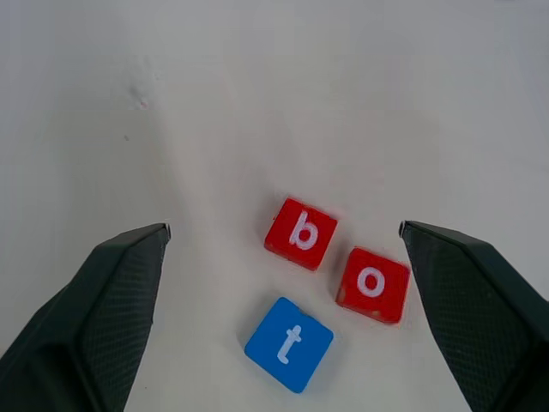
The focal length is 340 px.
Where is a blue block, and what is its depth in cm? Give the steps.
Pixel: (288, 345)
Endpoints: (260, 323), (317, 365)
Size in pixels = sqrt((317 - 260)^2 + (365 - 323)^2) = 71 px
Real size: about 3.3 cm
Depth = focal length * real size / size in pixels = 340 * 3.3 / 71 = 15.8 cm
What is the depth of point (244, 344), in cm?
16.6
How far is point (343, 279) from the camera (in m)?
0.179
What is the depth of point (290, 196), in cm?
20.8
